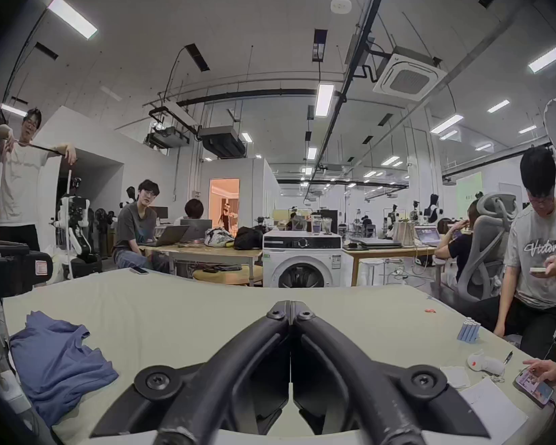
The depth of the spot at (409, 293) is 32.9 inches.
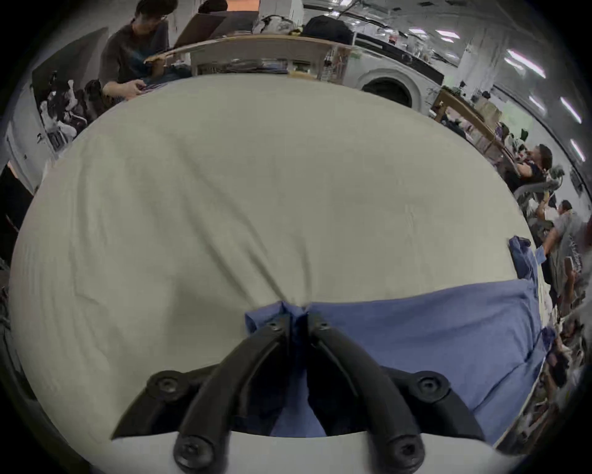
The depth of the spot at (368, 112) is 12.2 inches.
